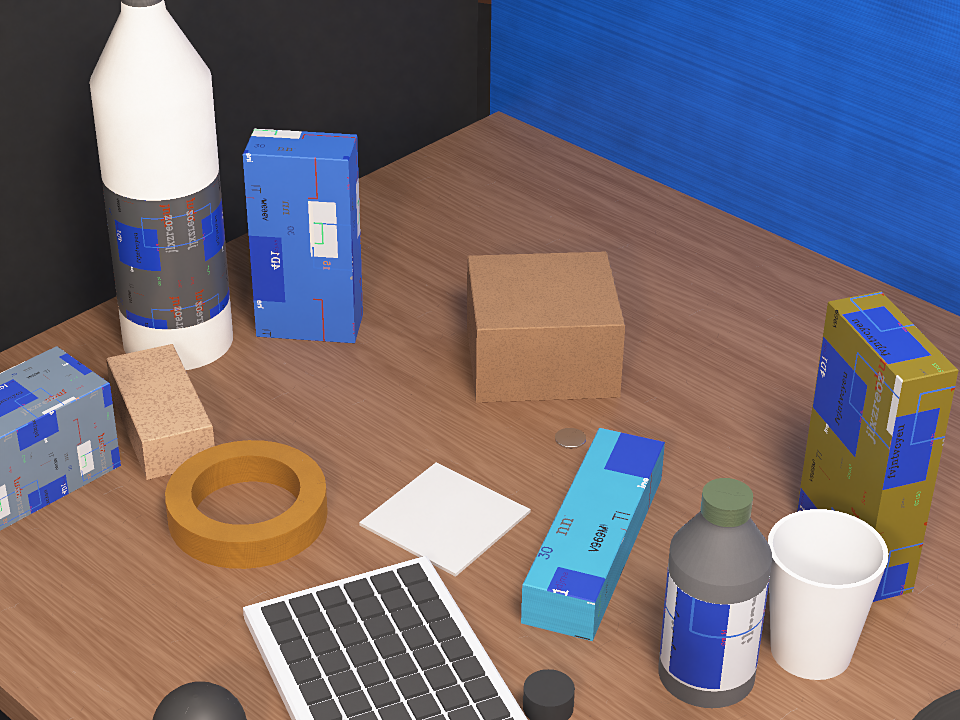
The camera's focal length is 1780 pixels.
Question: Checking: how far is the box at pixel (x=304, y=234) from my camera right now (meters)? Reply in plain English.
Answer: The estimated depth of the box at pixel (x=304, y=234) from the camera is 1.38 metres.

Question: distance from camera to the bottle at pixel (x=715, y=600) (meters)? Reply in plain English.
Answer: The bottle at pixel (x=715, y=600) sits 1.06 metres from the camera.

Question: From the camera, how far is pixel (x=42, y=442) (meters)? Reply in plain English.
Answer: From the viewpoint of this photo, pixel (x=42, y=442) is 1.24 metres away.

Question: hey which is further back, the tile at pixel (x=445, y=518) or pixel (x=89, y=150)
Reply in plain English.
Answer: Checking the tile at pixel (x=445, y=518) against pixel (x=89, y=150), the farther from the camera turns out to be pixel (x=89, y=150).

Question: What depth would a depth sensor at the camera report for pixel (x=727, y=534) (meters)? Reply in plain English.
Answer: Pixel (x=727, y=534) sits 1.05 metres from the camera.

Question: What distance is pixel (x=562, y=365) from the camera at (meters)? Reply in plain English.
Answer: The camera's distance to pixel (x=562, y=365) comes out to 1.36 metres.

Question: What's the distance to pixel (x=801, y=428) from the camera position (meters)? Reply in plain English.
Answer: The camera's distance to pixel (x=801, y=428) comes out to 1.35 metres.

